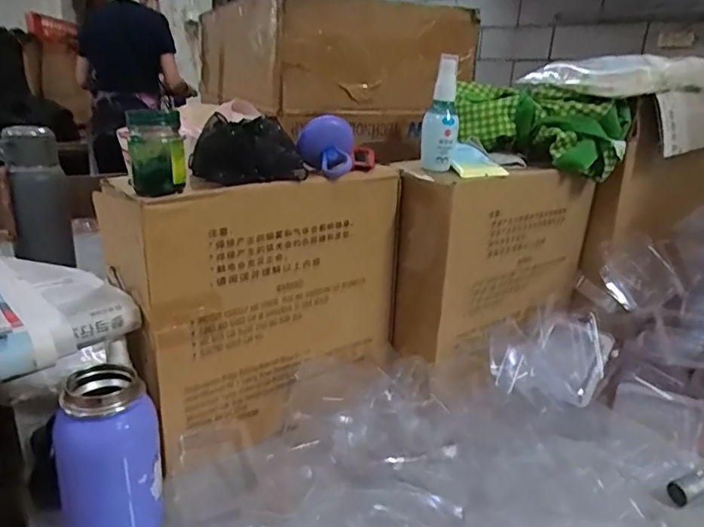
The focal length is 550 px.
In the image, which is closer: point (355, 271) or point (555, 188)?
point (355, 271)

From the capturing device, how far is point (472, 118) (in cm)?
70.3

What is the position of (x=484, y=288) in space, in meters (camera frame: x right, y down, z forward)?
(0.154, 0.029, 0.642)

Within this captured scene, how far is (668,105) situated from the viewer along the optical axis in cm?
68.0

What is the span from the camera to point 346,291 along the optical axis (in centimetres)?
61.3

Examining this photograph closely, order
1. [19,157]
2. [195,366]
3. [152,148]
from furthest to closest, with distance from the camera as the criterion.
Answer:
[19,157]
[195,366]
[152,148]

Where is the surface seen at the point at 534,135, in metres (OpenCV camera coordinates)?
(0.228, -0.160, 0.692)

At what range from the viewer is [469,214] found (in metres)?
0.589

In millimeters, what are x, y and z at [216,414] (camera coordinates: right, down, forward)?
(-134, 149, 546)

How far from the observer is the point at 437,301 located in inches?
24.15

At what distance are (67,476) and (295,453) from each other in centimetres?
21.3

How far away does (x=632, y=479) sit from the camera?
1.795 feet

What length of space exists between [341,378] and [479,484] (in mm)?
183

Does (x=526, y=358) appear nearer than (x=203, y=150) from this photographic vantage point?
No

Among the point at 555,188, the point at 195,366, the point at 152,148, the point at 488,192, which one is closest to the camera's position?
the point at 152,148

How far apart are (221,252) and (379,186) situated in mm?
188

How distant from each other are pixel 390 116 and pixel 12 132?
54.7 centimetres

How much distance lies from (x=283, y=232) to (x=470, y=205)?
0.203 m

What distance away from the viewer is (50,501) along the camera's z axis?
0.493 meters

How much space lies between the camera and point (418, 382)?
0.560 meters

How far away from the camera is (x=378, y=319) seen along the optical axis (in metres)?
0.652

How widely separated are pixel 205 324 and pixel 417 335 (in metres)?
0.254

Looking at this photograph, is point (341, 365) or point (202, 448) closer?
point (202, 448)
